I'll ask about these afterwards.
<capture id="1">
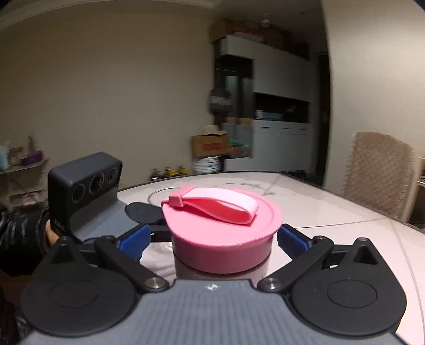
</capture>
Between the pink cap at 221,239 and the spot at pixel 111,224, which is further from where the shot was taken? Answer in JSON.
{"answer": "spot at pixel 111,224"}
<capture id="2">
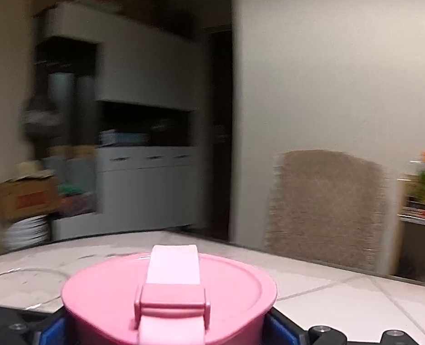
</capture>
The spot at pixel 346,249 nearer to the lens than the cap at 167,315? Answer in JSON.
{"answer": false}
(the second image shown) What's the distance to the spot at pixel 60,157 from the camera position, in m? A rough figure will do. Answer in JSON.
{"answer_m": 2.4}
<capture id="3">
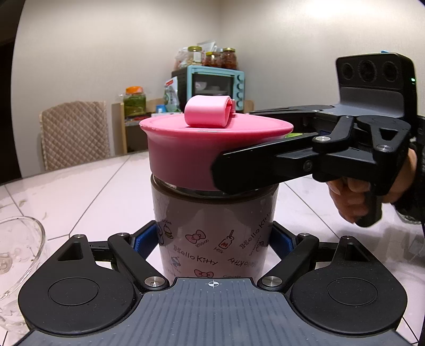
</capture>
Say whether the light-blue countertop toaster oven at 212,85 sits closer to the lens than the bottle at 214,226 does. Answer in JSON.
{"answer": false}
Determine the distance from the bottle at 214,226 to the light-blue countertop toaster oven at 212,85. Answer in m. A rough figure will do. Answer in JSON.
{"answer_m": 1.3}
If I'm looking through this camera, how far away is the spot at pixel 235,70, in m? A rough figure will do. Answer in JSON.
{"answer_m": 1.2}
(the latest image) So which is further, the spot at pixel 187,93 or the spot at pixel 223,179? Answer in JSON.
{"answer": "spot at pixel 187,93"}
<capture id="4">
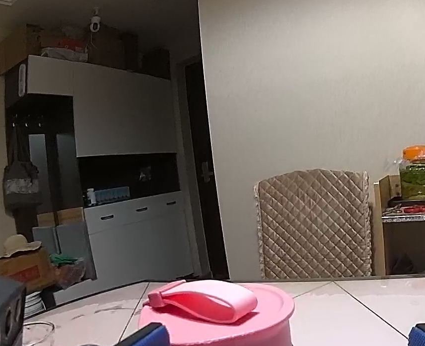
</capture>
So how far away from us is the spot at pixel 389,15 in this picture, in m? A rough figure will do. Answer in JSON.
{"answer_m": 1.2}
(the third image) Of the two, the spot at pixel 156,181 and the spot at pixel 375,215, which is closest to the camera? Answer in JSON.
{"answer": "spot at pixel 156,181"}
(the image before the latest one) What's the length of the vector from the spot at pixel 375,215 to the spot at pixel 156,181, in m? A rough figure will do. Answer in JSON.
{"answer_m": 0.2}
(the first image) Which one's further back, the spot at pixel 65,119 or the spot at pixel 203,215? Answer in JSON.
{"answer": "spot at pixel 65,119"}
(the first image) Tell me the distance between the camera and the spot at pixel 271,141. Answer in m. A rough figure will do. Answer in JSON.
{"answer_m": 2.4}
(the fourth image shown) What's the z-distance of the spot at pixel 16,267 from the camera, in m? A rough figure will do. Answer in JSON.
{"answer_m": 1.9}
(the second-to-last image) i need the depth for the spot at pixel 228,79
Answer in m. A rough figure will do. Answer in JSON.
{"answer_m": 1.2}
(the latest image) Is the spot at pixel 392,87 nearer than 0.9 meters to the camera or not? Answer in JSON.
{"answer": false}
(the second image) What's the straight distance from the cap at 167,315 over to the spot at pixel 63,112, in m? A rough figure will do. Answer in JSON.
{"answer_m": 2.6}
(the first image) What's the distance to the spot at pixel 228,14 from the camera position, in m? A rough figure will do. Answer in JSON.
{"answer_m": 1.8}
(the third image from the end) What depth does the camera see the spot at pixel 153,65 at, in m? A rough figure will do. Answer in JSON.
{"answer_m": 2.7}
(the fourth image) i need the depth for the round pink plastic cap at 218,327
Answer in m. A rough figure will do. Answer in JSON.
{"answer_m": 0.2}
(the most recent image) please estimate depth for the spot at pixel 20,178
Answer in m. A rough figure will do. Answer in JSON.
{"answer_m": 2.3}
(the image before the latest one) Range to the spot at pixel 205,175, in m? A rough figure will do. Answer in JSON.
{"answer_m": 0.1}
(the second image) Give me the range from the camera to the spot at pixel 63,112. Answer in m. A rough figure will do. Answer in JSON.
{"answer_m": 2.4}
